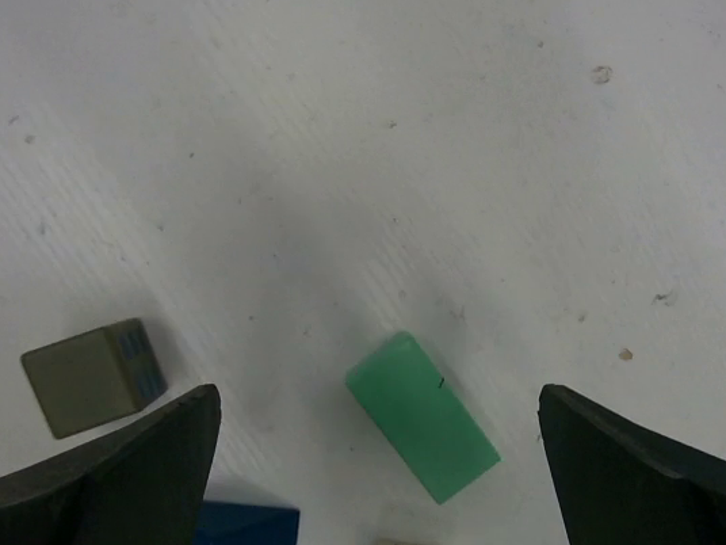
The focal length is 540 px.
Q: What's the horizontal offset of the green block @ (396,384) from the tool tip in this view?
A: right by 4 millimeters
Q: What's the along-axis gap between the gripper tips and the green block @ (396,384)?
[1] 41 millimeters [2] 21 millimeters
A: [2]
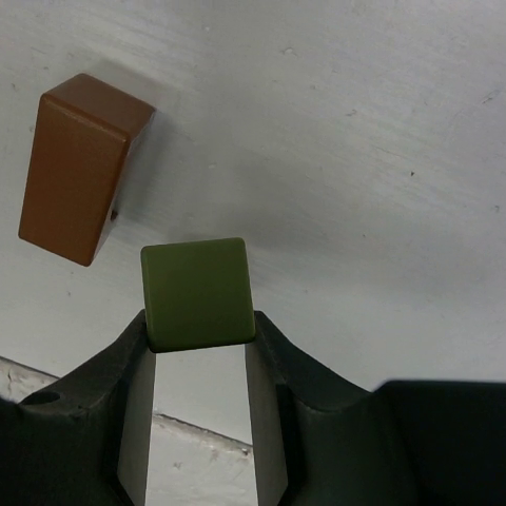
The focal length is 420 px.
Q: What's the horizontal offset of the brown bar @ (89,121) from the tool tip in this view?
[1] right by 35 millimeters [2] left by 35 millimeters
A: [2]
Q: What's the along-axis gap between the gripper tips and the brown bar @ (89,121)?
[1] 50 millimeters [2] 31 millimeters
A: [2]
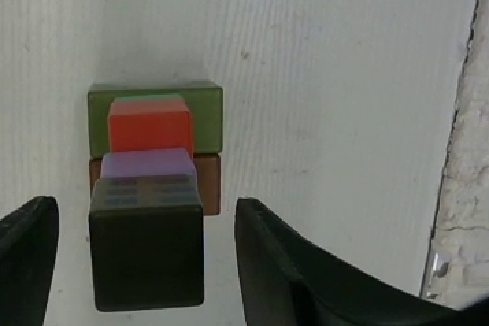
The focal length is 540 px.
Q: What's the horizontal offset of the brown block @ (206,163) from the tool tip in this view?
[1] right by 25 millimeters [2] left by 25 millimeters
A: [1]
Q: What's the along-axis gap between the gripper tips and the red-orange block @ (151,123)?
[1] 90 millimeters [2] 51 millimeters
A: [2]
